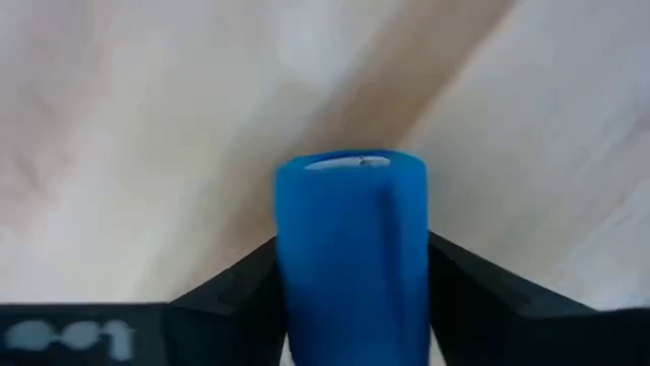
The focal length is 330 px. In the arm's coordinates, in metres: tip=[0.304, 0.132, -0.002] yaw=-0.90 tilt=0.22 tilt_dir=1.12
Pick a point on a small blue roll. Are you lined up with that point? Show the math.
Small blue roll: at (350, 249)
Spot straight below the gripper: (357, 243)
Gap right in the image: about -0.002 m
Gap up in the image: about 0.009 m
Image right, in the arm's axes = (cos(yaw), sin(yaw)) = (cos(-0.90), sin(-0.90)) = (0.622, -0.783)
Image up, in the arm's axes = (-sin(yaw), cos(yaw)) = (0.783, 0.622)
Move = gap right * image right + gap up * image up = -0.002 * (0.622, -0.783) + 0.009 * (0.783, 0.622) = (0.006, 0.007) m
New position = tip + move = (0.304, 0.132) + (0.006, 0.007) = (0.310, 0.139) m
Length of the move = sqrt(0.006^2 + 0.007^2) = 0.009 m
Lined up (within 0.02 m)? 0.009 < 0.02, so yes
